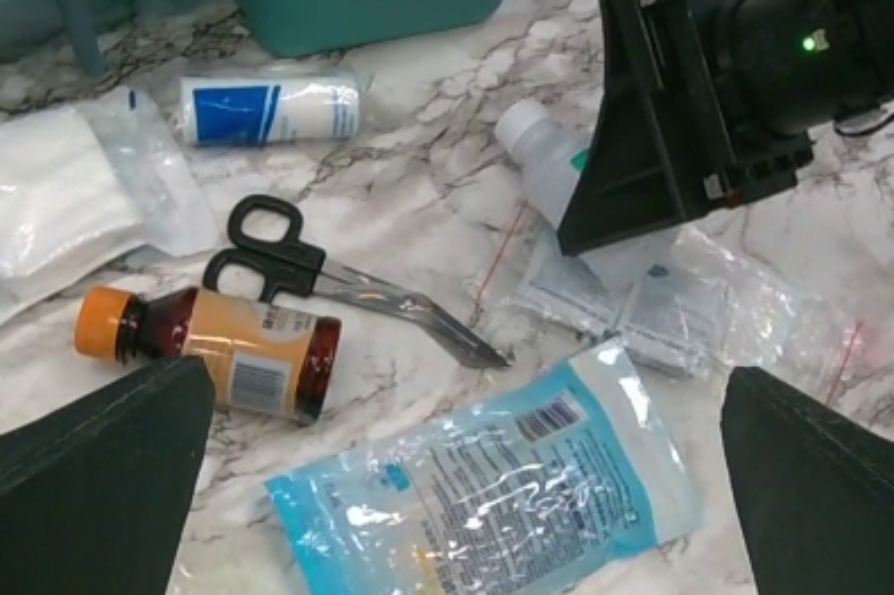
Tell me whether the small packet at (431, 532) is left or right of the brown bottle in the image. Right
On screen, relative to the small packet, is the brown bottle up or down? Up
